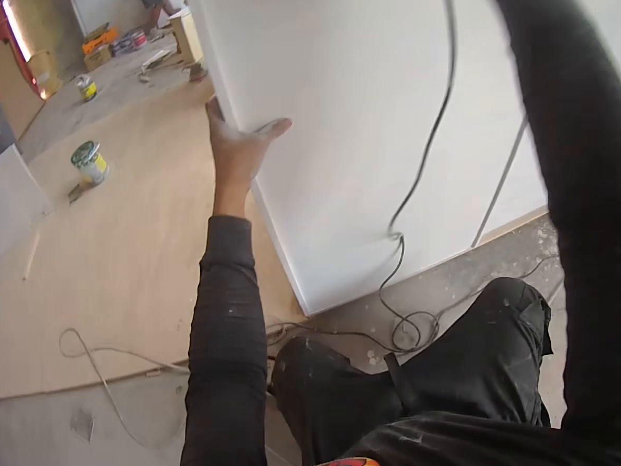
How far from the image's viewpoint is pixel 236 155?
15.24 inches

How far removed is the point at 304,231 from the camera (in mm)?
610

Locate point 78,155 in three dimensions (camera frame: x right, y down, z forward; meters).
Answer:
(-1.151, -0.364, 1.256)

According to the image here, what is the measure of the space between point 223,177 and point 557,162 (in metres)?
0.361

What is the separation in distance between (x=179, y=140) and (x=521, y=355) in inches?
60.19

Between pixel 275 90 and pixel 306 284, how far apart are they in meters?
0.505

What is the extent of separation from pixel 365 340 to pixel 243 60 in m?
0.792

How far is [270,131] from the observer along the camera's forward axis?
0.411 meters

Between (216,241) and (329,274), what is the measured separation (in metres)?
0.411

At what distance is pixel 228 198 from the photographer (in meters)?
0.393

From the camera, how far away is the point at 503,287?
1.908 ft

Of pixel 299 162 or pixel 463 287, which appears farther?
pixel 463 287

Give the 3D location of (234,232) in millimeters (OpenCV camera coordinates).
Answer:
(-95, 0, 396)

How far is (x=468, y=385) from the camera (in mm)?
474

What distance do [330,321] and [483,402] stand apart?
54.6 cm

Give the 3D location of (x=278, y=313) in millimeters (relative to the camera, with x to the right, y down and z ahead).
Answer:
(-96, 237, 938)

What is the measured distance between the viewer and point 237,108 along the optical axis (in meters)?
0.377

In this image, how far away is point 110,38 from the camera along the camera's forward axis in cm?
236.4

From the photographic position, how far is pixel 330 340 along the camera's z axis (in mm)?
895
